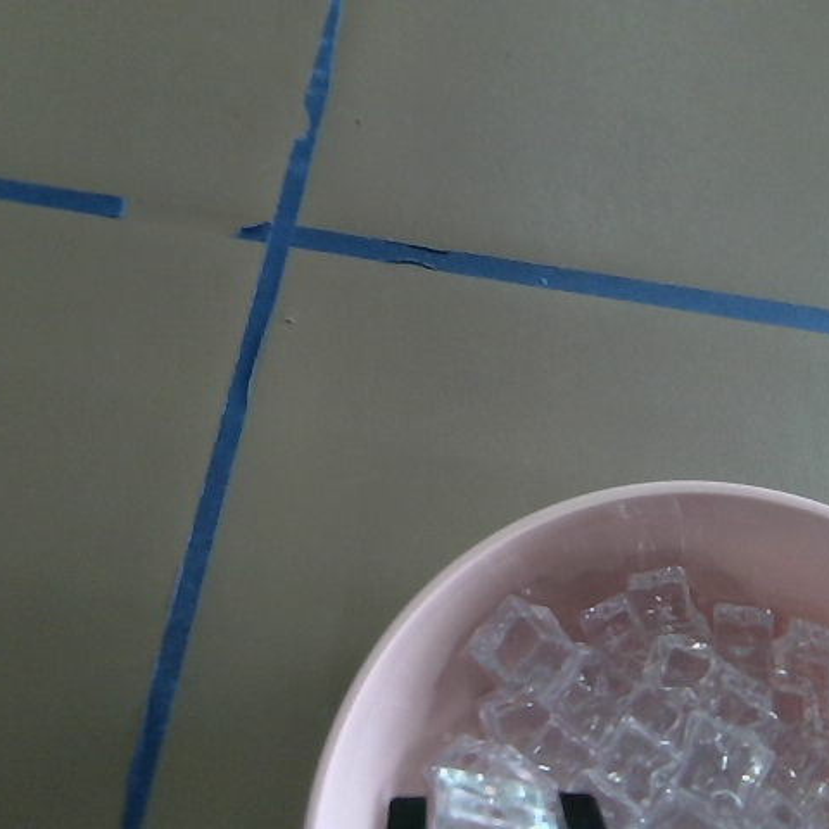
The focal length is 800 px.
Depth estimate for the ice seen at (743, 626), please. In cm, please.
Its depth is about 24.8 cm.
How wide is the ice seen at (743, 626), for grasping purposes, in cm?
Just about 1.7 cm.
